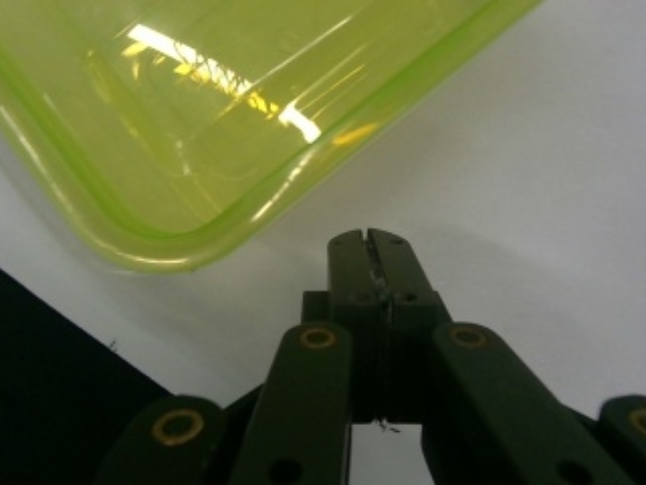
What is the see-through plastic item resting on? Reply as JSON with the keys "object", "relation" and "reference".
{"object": "yellow-green plastic container", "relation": "on", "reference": "white surface"}
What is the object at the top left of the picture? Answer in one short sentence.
It is a translucent yellow-green plastic container.
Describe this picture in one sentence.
A dark robot gripper with its jaws closed is over a white surface, near the rounded corner of a shiny, translucent yellow-green plastic container.
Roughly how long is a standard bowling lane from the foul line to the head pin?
About 18 metres (60 feet)
Work out how far point (338, 205) is from the camera's viewpoint. (Unit: mm) A rough figure will do.
162mm
